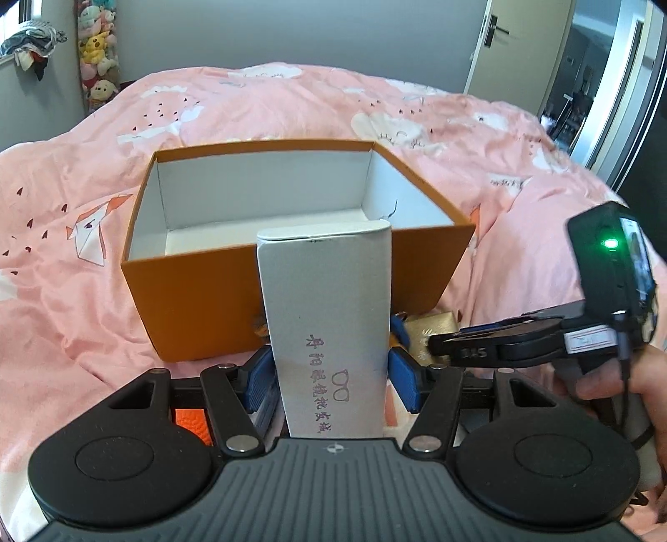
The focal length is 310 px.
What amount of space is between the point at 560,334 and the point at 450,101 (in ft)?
3.52

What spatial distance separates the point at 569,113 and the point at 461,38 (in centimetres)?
301.3

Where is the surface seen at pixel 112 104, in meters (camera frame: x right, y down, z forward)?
(-0.651, -0.519, 0.628)

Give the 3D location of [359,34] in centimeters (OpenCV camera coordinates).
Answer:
(14.5, -150.0, 145.7)

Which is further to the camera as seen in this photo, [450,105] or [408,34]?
[408,34]

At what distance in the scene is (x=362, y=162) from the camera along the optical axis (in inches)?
16.53

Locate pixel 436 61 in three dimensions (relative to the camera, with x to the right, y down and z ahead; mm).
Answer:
(661, -1445, 1592)

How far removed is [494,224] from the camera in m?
0.41

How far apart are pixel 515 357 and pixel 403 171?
0.879 feet

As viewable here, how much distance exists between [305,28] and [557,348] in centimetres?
201.1

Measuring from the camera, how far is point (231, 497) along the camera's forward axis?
45 millimetres

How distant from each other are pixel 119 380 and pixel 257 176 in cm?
29.0

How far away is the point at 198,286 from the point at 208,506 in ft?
0.59

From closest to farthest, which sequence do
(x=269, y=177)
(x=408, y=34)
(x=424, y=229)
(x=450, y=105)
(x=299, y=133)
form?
(x=424, y=229)
(x=269, y=177)
(x=299, y=133)
(x=450, y=105)
(x=408, y=34)

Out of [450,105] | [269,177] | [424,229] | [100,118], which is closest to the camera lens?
[424,229]

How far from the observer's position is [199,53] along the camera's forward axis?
54.86 inches

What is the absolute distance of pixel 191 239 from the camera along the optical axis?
373 mm

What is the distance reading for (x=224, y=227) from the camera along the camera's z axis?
39.9 centimetres

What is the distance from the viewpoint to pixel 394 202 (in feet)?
1.27

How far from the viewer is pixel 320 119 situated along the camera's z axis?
1.673 feet

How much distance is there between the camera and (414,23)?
4.586 ft

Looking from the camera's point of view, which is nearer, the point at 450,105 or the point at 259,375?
the point at 259,375

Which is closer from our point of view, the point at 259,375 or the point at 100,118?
the point at 259,375
